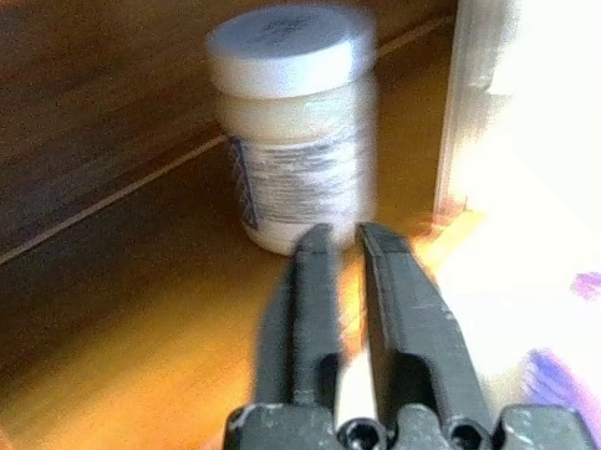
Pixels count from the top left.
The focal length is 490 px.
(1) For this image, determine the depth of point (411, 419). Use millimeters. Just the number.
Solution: 61
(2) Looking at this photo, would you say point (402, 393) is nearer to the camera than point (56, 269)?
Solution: yes
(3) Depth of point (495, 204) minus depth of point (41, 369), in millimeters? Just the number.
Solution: 47
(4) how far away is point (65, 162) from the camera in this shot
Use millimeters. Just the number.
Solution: 255
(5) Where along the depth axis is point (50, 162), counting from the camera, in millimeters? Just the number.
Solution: 250
